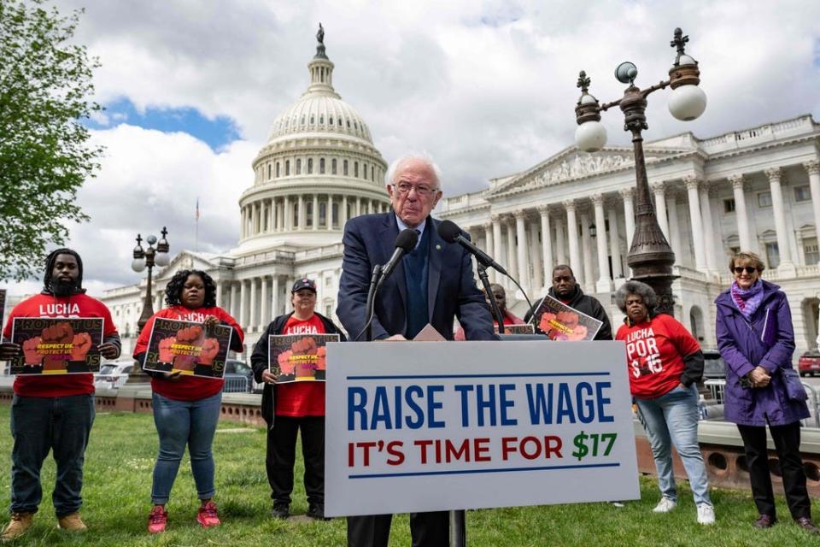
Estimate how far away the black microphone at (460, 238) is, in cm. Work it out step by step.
Opposite edges: (444, 220), (504, 275)
Real size across the line of sight ≈ 43.8 cm
Size in pixels = √((504 - 444)² + (275 - 220)²) = 81 px
Focal length ≈ 590 px
Depth = focal length × real size / size in pixels = 590 × 43.8 / 81 = 319.0 cm
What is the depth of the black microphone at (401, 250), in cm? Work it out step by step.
Opposite edges: (410, 228), (382, 283)
Real size across the line of sight ≈ 29.7 cm
Size in pixels = √((410 - 382)² + (283 - 228)²) = 62 px
Depth = focal length × real size / size in pixels = 590 × 29.7 / 62 = 282.6 cm
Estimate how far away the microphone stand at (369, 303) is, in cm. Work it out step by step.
Opposite edges: (381, 265), (362, 340)
Real size across the line of sight ≈ 35.2 cm
Size in pixels = √((381 - 362)² + (340 - 265)²) = 77 px
Depth = focal length × real size / size in pixels = 590 × 35.2 / 77 = 269.7 cm
